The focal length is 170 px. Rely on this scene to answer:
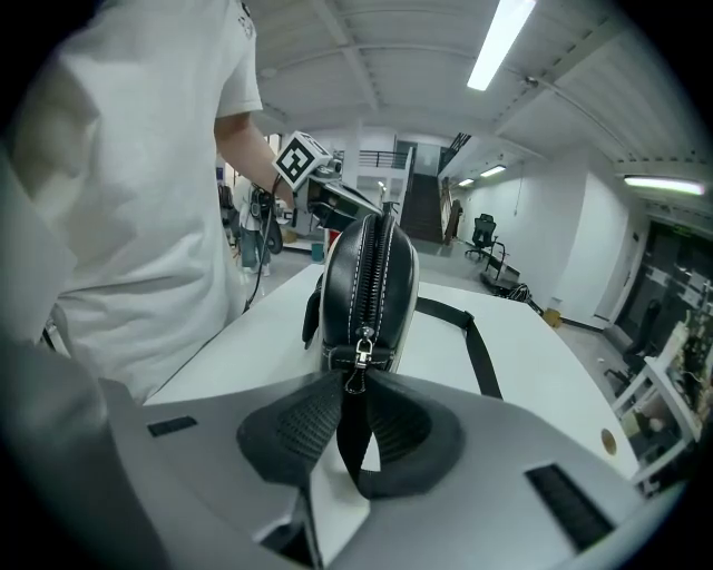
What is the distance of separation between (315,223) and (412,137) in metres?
7.980

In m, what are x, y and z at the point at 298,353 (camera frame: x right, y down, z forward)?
(-0.090, 0.099, 0.242)

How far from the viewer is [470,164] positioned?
342.3cm

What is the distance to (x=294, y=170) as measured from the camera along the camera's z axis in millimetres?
233

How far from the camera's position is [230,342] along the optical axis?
24.2 centimetres

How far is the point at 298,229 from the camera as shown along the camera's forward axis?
0.312 metres

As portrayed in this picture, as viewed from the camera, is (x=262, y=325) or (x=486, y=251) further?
(x=486, y=251)

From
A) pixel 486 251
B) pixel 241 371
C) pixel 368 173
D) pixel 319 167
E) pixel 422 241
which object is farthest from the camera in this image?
pixel 368 173

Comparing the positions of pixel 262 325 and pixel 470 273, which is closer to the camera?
pixel 262 325

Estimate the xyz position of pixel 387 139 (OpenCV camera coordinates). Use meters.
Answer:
(1.254, -6.072, 5.413)

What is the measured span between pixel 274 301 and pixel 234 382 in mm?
210

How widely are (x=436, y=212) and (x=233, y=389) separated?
254.16 inches

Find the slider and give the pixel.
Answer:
(359, 354)

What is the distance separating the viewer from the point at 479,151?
2.641m

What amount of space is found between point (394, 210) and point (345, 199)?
721.5cm

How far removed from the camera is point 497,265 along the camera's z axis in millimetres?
2390

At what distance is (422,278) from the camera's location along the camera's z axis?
2719 millimetres

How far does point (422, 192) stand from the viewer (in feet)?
17.859
